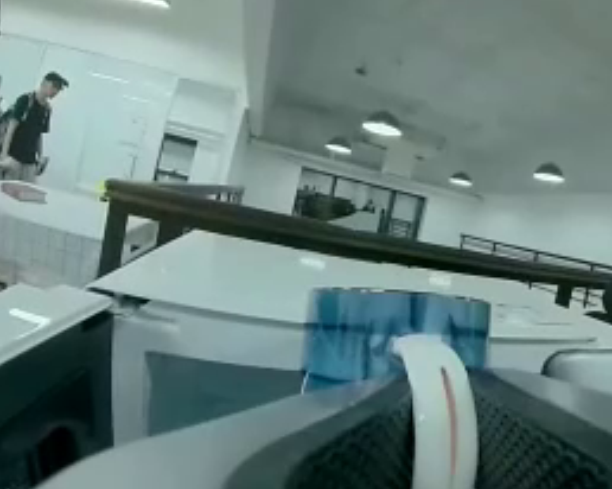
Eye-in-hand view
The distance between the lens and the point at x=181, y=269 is 26.1 centimeters.
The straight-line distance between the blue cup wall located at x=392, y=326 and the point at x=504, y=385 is 4.3 centimeters.
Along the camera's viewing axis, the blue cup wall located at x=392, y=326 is 12.1 centimeters out.
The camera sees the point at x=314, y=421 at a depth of 8.6 centimeters.
